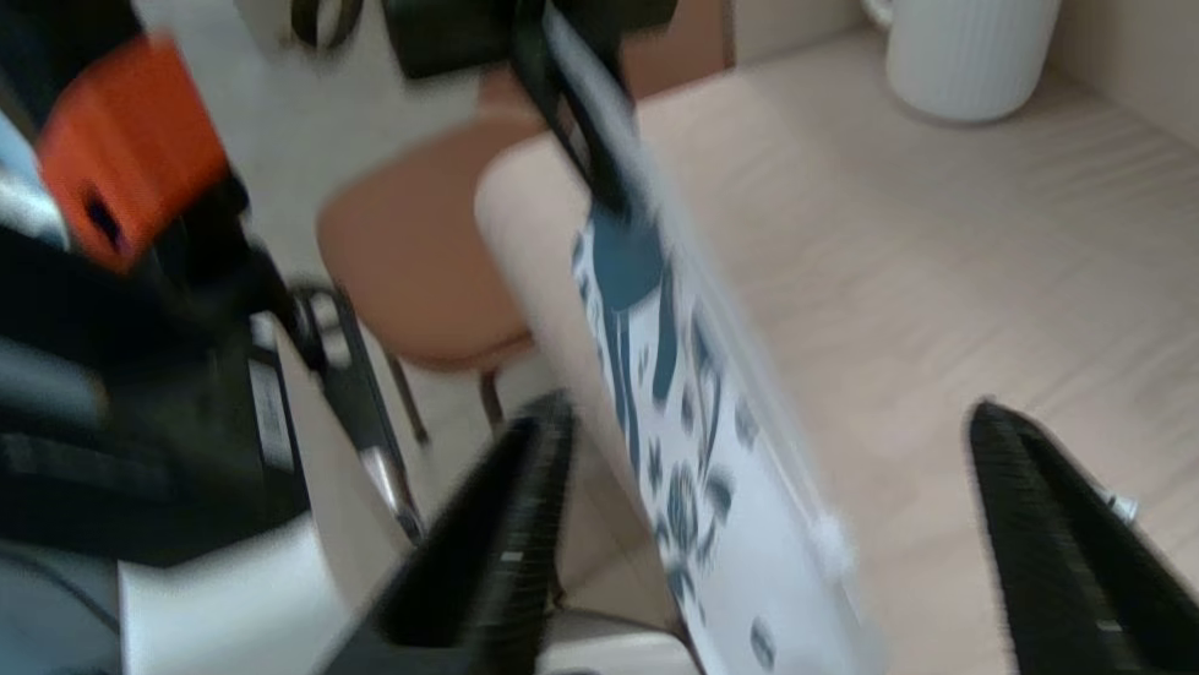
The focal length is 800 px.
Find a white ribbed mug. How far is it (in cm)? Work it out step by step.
Pixel: (971, 55)
Edge pixels: (884, 61), (1045, 61)
Span in the image = 1045 - 884 = 161 px
Physical span: about 9.0 cm
Distance from the camera = focal length * physical span / span in the image = 800 * 9.0 / 161 = 44.7 cm
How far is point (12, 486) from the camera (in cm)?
19.0
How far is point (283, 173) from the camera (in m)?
2.07
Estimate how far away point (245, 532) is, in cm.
23.7
